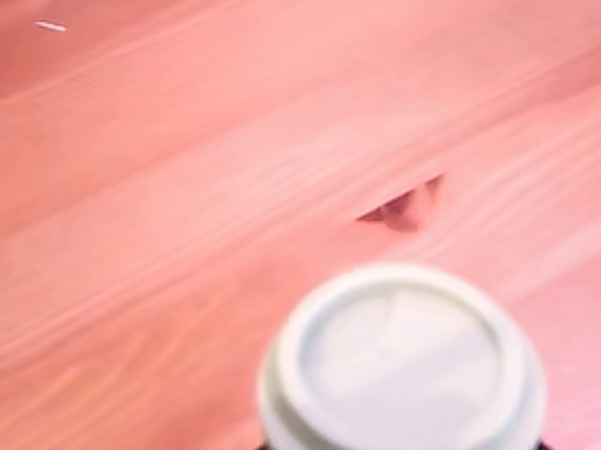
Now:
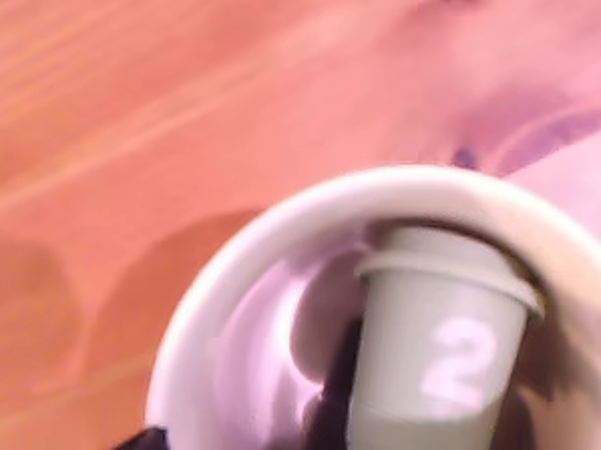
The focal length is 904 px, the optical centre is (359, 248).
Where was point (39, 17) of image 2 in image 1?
[11, 443]
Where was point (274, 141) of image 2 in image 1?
out of view
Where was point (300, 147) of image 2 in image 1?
out of view
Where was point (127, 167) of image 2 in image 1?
out of view
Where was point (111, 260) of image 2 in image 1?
out of view
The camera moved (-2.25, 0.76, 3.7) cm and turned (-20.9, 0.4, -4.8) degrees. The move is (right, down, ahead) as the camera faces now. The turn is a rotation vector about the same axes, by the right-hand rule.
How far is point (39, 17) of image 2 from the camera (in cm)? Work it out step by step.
Same point in image 1: (11, 443)
Lens distortion: small
Without the rotation = (11, 443) rotated by (20.9, -0.4, 4.8) degrees = (4, 80)
Shift in y = 80 - 17 = 63 px
Pixels from centre = 80 - 248 = -168 px
Depth = (focal length * move down - pixels from centre * move ahead) / shift = (904 * 0.76 - (-168) * 3.7) / 63 = (687.04 - (-621.6)) / 63 = 1308.64 / 63 = 20.8 cm
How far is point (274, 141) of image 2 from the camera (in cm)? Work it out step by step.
Same point in image 1: out of view, so can't triangulate
Estimated depth: about 21.6 cm
